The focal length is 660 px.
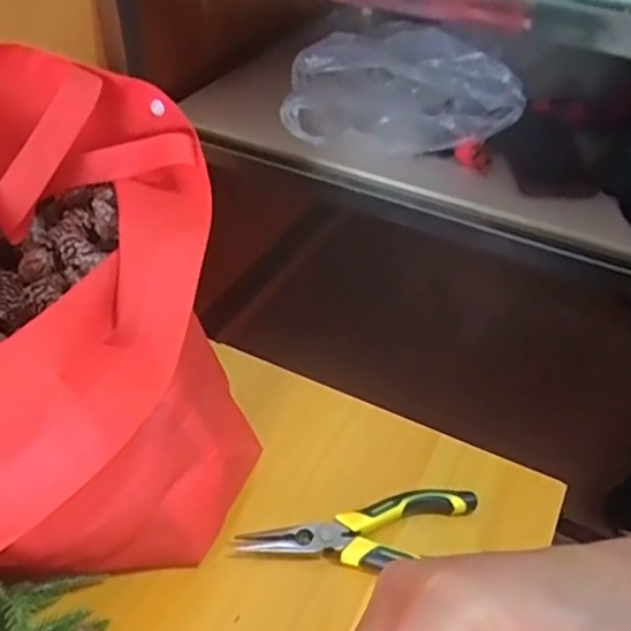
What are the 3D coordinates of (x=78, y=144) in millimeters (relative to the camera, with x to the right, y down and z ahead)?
(-178, -129, 496)

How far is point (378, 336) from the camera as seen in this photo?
1.041m

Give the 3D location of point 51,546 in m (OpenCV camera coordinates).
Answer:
(-0.150, 0.131, 0.374)

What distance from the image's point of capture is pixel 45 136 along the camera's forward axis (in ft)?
1.433

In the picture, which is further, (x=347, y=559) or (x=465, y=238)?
(x=465, y=238)

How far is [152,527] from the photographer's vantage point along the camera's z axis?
395 mm

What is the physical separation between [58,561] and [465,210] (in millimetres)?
476

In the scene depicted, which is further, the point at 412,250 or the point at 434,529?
the point at 412,250

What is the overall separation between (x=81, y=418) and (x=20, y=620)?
11.3cm

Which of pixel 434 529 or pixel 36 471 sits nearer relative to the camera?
pixel 36 471

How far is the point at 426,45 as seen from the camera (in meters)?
0.680

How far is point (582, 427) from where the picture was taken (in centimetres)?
101.5

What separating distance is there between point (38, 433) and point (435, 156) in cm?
48.8

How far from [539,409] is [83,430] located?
2.749 feet

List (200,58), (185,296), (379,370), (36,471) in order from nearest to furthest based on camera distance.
(36,471)
(185,296)
(200,58)
(379,370)

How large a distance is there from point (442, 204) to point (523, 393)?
0.446 metres

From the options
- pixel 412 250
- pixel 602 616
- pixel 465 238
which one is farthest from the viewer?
pixel 412 250

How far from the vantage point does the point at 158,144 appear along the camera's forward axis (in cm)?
47.5

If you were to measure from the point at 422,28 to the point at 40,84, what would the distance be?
15.13 inches

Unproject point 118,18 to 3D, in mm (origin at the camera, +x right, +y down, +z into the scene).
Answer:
(-210, -316, 702)

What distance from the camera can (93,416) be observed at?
1.084 ft

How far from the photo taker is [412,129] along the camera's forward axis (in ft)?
2.334

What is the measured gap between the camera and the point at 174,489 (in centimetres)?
39.7
